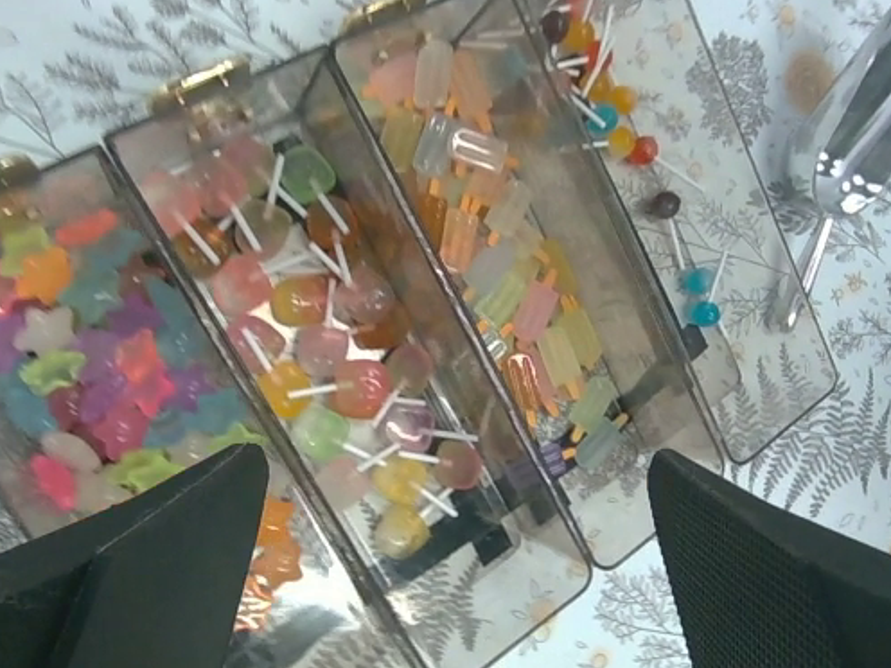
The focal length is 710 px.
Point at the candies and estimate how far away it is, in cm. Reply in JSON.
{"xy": [329, 336], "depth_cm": 29.3}
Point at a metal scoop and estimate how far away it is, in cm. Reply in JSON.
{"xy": [866, 114], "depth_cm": 36.1}
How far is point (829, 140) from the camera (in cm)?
36.2
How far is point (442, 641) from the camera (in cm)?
32.5
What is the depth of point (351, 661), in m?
0.309
